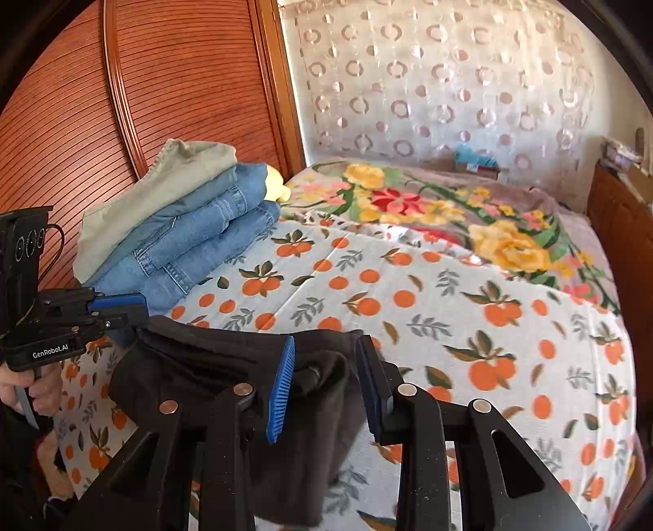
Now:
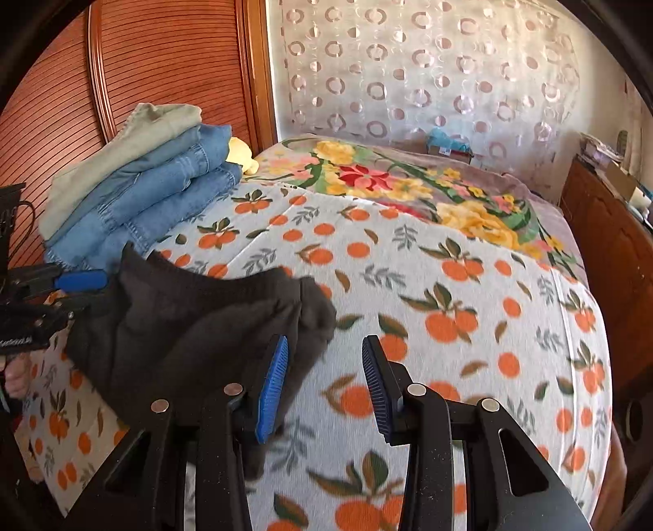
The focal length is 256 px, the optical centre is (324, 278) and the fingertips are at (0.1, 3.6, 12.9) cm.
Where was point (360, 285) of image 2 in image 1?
[408, 336]
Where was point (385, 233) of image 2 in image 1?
[429, 279]
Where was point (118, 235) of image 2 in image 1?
[158, 279]
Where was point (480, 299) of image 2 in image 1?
[518, 343]
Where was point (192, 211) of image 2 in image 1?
[233, 253]
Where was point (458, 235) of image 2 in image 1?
[498, 276]
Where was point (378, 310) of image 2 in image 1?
[425, 362]
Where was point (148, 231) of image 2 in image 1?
[189, 275]
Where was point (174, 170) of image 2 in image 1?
[212, 214]
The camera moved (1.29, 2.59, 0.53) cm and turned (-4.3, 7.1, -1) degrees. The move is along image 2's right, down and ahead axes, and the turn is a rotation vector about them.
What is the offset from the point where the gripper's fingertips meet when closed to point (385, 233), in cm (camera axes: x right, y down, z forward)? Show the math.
Same point in image 1: (429, 279)
Lens distortion: small
Without the rotation = (429, 279) rotated by (4.3, -7.1, 1) degrees = (394, 262)
Shift in y = 262 - 233 = 29 px
Pixels from centre = 262 - 278 = -16 px
Depth = (focal length * move down - pixels from centre * move ahead) / shift = (256 * 2.59 - (-16) * 0.53) / 29 = (663.04 - (-8.48)) / 29 = 671.52 / 29 = 23.2 cm
Right of the camera: about 5.7 cm
Down from the camera: about -4.2 cm
From the fingertips = (right, down, depth) - fingertips = (5.7, -4.2, 23.2) - (0.1, 3.6, 12.9) = (5.6, -7.8, 10.3) cm
Is that point where the fingertips would close? no
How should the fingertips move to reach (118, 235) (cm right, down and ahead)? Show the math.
Same point in image 1: (158, 279)
Lens distortion: too large to triangulate
Estimated depth: about 19.8 cm
Right of the camera: about -21.4 cm
Down from the camera: about -4.5 cm
From the fingertips = (right, down, depth) - fingertips = (-21.4, -4.5, 19.8) - (0.1, 3.6, 12.9) = (-21.5, -8.1, 6.9) cm
Is that point where the fingertips would close? no
